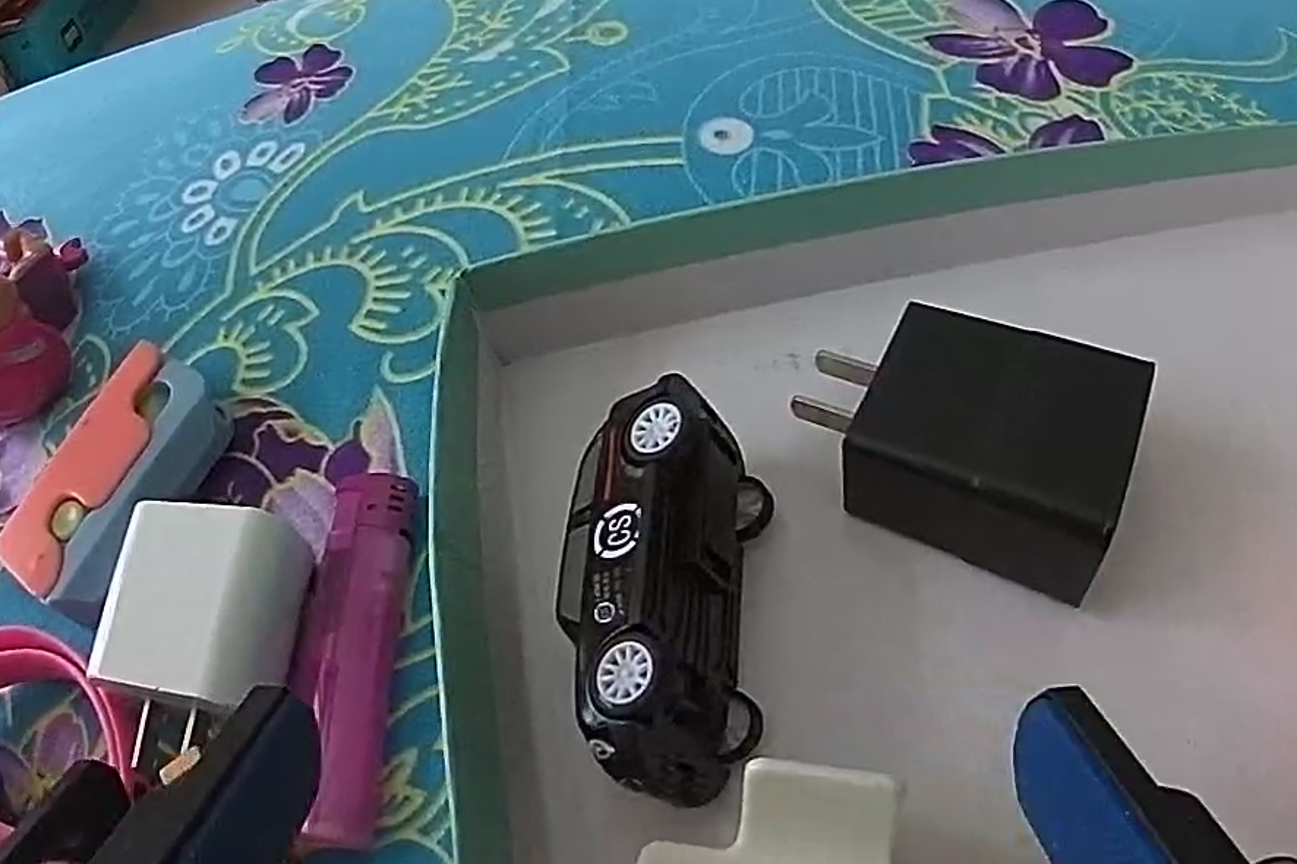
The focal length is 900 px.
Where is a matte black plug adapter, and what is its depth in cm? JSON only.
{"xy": [985, 441], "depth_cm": 14.8}
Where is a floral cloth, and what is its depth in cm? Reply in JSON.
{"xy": [278, 191], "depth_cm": 25.4}
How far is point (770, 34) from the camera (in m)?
0.26
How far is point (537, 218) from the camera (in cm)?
23.2
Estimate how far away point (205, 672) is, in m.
0.15
